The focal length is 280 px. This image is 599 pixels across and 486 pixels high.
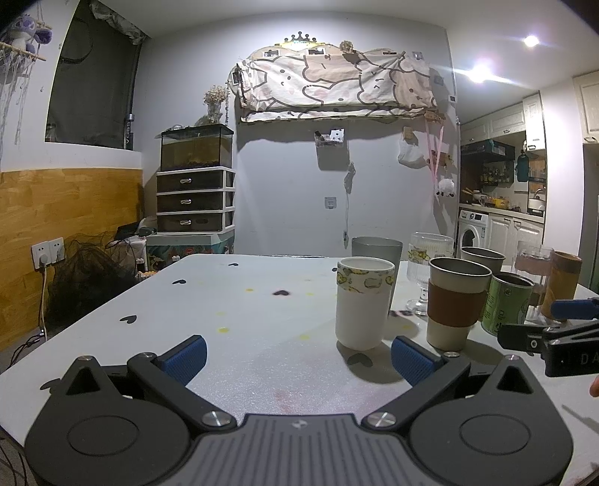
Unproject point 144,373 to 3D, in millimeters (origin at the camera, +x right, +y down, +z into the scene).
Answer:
(-50, 33, 77)

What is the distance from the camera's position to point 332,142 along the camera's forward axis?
120.4cm

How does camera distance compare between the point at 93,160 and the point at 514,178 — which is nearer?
the point at 93,160

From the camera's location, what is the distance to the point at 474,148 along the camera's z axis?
2582 mm

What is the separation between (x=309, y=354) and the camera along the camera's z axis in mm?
316

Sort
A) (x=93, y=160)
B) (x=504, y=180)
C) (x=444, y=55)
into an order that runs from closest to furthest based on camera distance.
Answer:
(x=93, y=160)
(x=444, y=55)
(x=504, y=180)

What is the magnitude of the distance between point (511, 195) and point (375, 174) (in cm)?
239.6

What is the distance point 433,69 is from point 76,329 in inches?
67.69

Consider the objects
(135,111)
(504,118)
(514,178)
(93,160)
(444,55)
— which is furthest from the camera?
(514,178)

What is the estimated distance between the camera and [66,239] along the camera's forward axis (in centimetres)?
81.1

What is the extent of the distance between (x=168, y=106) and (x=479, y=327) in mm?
1622

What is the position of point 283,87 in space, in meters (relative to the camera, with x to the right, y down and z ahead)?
(-0.072, -0.888, 1.128)

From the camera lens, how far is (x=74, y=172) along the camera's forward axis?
81.3cm

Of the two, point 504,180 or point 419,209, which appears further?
point 504,180

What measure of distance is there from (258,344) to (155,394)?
27.0 centimetres

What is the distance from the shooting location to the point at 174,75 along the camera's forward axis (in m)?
1.15

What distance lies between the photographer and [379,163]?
123.9 centimetres

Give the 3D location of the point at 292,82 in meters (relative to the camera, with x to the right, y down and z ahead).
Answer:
(-0.025, -0.920, 1.121)

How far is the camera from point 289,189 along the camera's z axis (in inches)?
51.56

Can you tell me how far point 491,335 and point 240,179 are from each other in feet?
4.12

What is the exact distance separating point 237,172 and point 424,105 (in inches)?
38.77

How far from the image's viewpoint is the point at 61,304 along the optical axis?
67.9 centimetres

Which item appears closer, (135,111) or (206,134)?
(206,134)
